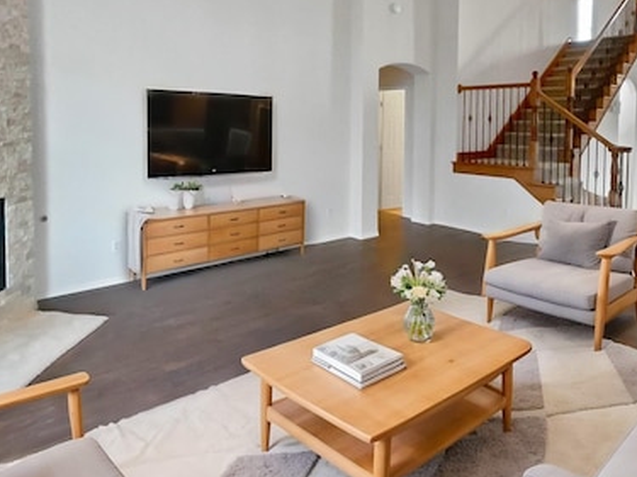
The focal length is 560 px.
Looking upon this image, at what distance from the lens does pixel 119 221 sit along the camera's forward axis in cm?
513

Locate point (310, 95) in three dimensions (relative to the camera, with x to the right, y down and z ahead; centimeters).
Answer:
(-10, -171, 657)

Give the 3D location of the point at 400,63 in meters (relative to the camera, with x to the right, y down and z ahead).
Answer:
(1.11, -2.38, 7.40)

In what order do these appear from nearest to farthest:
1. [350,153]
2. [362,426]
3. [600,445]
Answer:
[362,426] → [600,445] → [350,153]

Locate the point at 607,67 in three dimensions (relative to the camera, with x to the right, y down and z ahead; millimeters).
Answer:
(4532, -2700, 8528)

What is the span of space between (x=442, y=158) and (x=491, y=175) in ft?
2.90

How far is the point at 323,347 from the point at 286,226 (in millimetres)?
3735

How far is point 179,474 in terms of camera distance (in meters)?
2.39

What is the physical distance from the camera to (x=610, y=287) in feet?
12.1

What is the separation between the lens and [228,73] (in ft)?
18.8

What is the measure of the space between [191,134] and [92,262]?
4.97 ft

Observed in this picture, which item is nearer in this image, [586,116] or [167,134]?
[167,134]

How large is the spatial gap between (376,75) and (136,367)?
4.98 meters

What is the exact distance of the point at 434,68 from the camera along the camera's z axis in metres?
7.82

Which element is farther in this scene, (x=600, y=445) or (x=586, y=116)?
(x=586, y=116)

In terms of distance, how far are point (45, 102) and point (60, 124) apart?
0.21 m

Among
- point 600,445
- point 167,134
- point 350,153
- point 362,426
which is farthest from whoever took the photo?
point 350,153

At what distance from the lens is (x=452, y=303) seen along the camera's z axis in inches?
181

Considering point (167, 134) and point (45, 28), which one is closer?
point (45, 28)

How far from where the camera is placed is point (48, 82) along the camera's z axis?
14.8 feet

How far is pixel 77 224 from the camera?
4866 millimetres

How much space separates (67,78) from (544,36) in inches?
303

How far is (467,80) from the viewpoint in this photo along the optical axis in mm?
7903
